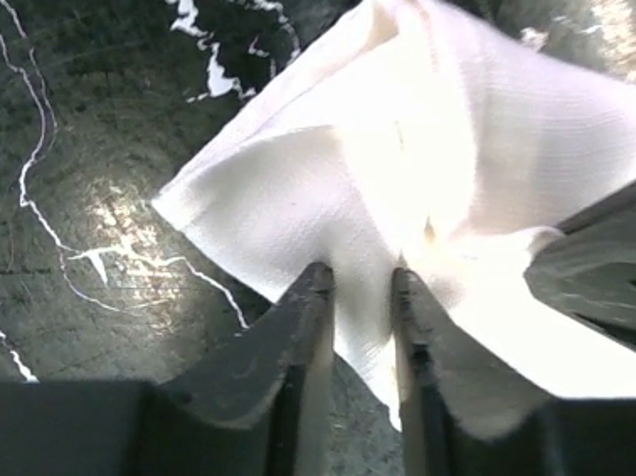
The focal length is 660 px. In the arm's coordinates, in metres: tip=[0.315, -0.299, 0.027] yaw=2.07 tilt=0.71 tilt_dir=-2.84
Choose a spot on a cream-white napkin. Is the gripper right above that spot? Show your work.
Cream-white napkin: at (424, 143)
Where the gripper would land: (367, 284)
Gap right in the image ≈ 0.011 m
Gap up in the image ≈ 0.033 m
Image right, in the arm's axes = (cos(yaw), sin(yaw)) = (cos(2.07), sin(2.07)) = (-0.479, 0.878)
Image up, in the arm's axes = (-sin(yaw), cos(yaw)) = (-0.878, -0.479)
Move = gap right × image right + gap up × image up = 0.011 × (-0.479, 0.878) + 0.033 × (-0.878, -0.479) = (-0.034, -0.006) m
New position = tip + move = (0.315, -0.299) + (-0.034, -0.006) = (0.281, -0.305) m
Length of the move = √((-0.034)² + (-0.006)²) = 0.035 m
Lined up (within 0.02 m)? 0.035 ≥ 0.02, so no
